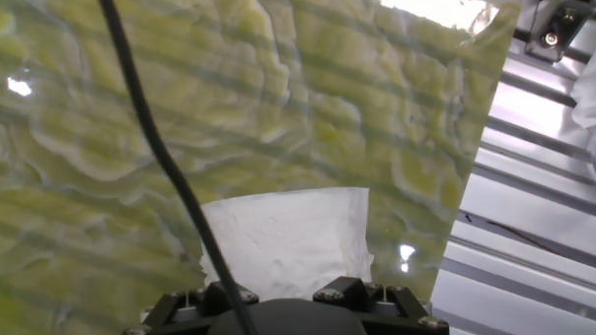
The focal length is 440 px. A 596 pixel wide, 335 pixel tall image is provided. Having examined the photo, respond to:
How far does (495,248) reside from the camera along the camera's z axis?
35.7 cm

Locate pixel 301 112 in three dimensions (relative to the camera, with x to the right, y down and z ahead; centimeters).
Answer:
(0.3, -4.3, 35.0)

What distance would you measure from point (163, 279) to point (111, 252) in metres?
0.04

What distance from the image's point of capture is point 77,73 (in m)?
0.34

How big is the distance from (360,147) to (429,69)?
86 mm

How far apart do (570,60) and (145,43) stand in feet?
1.13

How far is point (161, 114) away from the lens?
1.121 ft

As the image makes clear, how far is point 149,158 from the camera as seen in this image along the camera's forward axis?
338 mm

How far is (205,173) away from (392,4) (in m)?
0.20

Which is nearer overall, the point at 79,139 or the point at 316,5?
the point at 79,139

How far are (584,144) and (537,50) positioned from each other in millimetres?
86

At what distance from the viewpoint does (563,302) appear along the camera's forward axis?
1.174 feet

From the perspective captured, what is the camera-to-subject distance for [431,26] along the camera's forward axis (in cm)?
36.4

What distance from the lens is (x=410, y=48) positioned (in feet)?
1.19

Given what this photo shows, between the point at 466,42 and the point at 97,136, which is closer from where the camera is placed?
the point at 97,136

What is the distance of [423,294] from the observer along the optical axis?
1.142ft

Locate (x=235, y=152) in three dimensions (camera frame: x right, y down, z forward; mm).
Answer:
(-49, -12, 344)

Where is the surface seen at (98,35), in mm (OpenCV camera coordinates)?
(-154, -101, 342)

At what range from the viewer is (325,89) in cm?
35.3

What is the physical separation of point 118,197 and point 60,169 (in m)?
0.05
